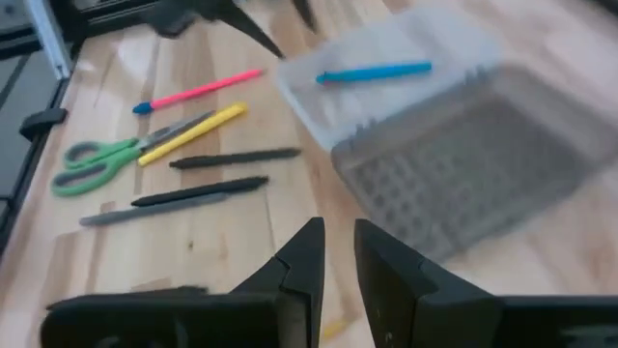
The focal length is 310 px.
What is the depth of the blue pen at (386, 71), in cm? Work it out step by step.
Physical span ~ 13.6 cm
Opposite edges: (316, 79), (431, 66)
Apparent span = sqrt((431 - 316)**2 + (79 - 66)**2) = 116 px
Distance = focal length * physical span / apparent span = 310 * 13.6 / 116 = 36.3 cm
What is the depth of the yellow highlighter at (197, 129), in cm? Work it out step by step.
Physical span ~ 13.8 cm
Opposite edges: (138, 161), (246, 103)
Apparent span = sqrt((246 - 138)**2 + (161 - 103)**2) = 123 px
Distance = focal length * physical span / apparent span = 310 * 13.8 / 123 = 34.8 cm
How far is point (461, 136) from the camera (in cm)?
30.6
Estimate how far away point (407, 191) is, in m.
0.281
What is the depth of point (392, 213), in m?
0.273
